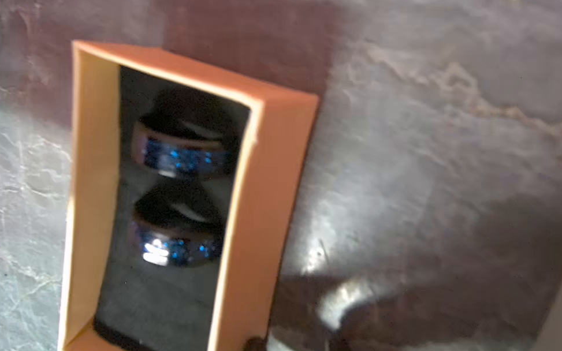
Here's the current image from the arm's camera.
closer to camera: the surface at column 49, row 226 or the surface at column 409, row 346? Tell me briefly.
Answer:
The nearer one is the surface at column 409, row 346.
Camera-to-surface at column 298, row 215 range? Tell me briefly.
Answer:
I'd say 9.7 centimetres.
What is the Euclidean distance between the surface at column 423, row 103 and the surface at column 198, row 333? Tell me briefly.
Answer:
7.8 centimetres or so.
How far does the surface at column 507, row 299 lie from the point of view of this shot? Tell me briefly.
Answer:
The surface at column 507, row 299 sits about 8.0 centimetres away.
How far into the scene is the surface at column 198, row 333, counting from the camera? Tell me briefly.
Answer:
Somewhere near 10.6 centimetres.
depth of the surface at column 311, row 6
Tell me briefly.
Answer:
8.4 centimetres.
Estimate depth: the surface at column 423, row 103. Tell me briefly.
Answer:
It's roughly 7.9 centimetres from the lens.
